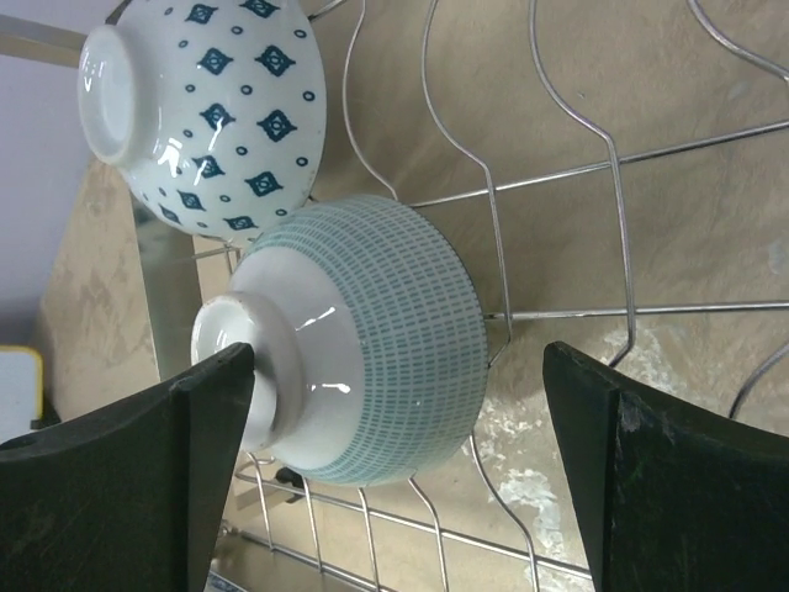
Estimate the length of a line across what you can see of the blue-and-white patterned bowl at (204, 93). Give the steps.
Actual size: about 9.8 cm
Edges: (81, 122), (324, 122)
Size in pixels = 324 - 81 = 243 px
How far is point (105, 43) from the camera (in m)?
0.173
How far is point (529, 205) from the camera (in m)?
0.196
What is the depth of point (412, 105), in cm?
22.5
